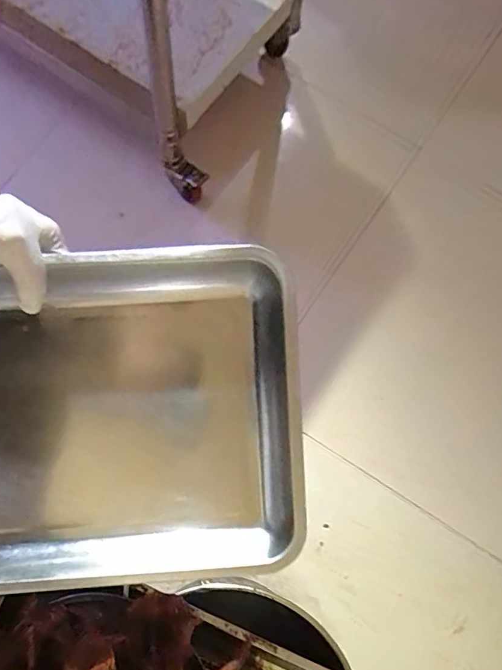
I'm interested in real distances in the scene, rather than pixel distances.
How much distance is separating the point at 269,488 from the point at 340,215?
42.50 inches

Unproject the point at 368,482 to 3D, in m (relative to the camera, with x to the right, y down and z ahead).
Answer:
(0.260, 0.334, 0.995)

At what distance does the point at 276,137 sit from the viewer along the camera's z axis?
53.09 inches

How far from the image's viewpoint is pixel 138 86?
3.619ft

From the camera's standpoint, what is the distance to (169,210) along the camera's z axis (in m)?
1.22

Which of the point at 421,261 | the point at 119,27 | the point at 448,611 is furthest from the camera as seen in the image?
the point at 421,261

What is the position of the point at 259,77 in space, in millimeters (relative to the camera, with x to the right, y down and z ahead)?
(13, -614, 1417)

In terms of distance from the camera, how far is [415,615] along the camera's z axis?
877 mm

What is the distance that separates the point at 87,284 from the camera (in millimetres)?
441

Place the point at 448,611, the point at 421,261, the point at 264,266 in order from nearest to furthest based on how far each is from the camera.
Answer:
the point at 264,266 → the point at 448,611 → the point at 421,261

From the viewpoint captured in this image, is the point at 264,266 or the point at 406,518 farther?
the point at 406,518

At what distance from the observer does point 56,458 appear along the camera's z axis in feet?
1.43

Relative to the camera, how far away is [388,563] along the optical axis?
91.9 centimetres

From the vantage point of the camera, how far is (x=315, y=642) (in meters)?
0.66

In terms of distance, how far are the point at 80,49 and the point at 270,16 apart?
430 millimetres

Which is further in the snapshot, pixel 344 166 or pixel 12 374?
pixel 344 166

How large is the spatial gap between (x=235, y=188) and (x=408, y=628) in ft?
3.69

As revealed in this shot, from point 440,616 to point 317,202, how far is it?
3.544 feet

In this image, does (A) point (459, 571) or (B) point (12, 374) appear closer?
(B) point (12, 374)

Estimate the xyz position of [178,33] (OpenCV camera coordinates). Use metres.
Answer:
(-0.162, -0.606, 1.200)

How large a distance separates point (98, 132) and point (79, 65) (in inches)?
4.66

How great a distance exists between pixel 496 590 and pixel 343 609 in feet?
1.07

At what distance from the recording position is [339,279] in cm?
139.0
